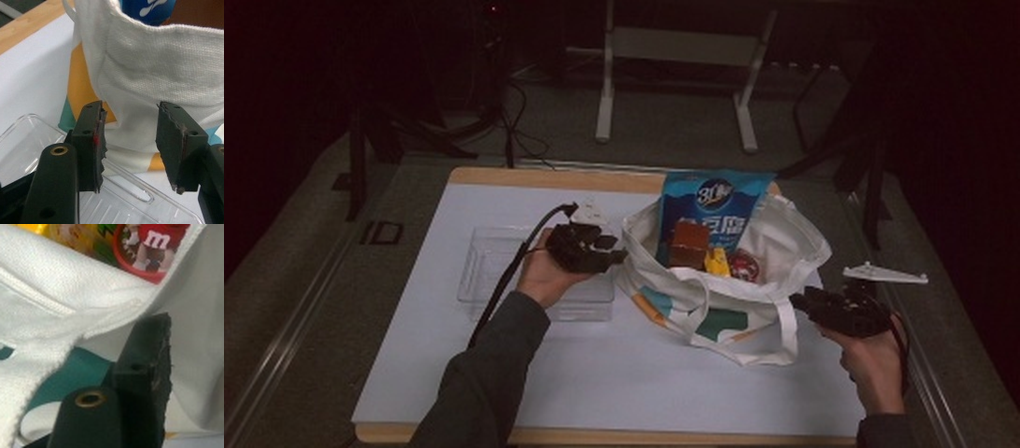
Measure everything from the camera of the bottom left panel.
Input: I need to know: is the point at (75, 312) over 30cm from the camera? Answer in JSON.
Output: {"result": false}
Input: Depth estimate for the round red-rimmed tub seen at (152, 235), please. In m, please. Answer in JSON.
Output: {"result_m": 0.190}
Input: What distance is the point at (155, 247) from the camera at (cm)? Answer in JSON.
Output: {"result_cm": 18.6}
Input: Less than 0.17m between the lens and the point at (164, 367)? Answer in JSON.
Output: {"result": true}
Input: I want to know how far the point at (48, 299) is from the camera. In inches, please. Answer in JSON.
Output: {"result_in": 5.7}
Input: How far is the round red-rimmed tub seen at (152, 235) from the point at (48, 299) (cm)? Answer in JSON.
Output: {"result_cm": 7.6}
